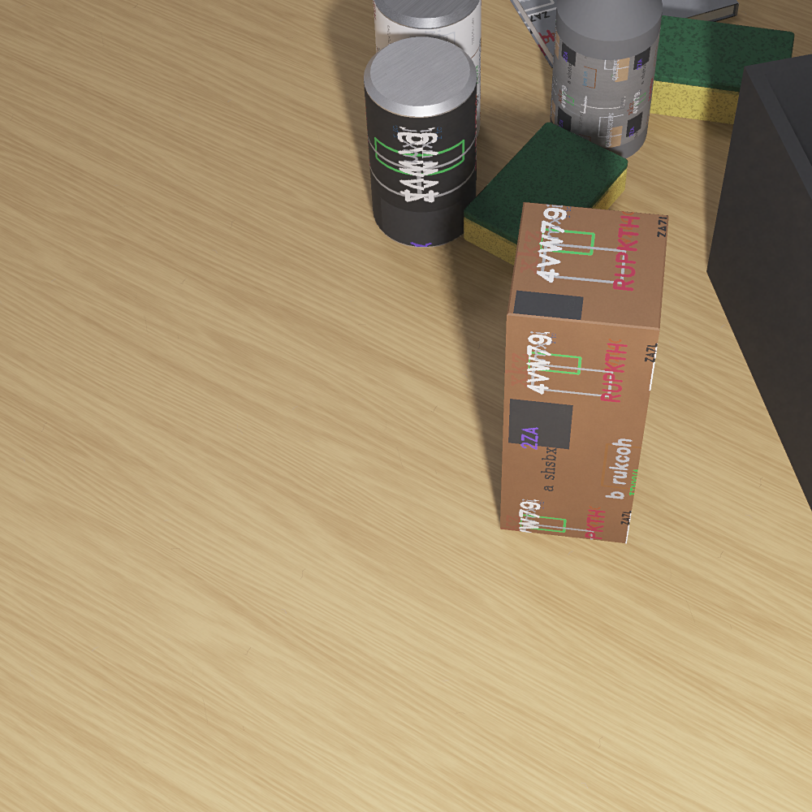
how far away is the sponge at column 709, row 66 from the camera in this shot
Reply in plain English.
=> 106.4 cm.
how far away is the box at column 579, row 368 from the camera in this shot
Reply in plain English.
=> The depth is 77.6 cm.
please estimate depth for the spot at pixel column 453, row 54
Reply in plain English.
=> It's about 95.3 cm away.
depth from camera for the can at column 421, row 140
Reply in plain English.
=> Depth: 94.6 cm.
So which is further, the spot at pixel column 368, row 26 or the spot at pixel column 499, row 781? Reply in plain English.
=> I think the spot at pixel column 368, row 26.
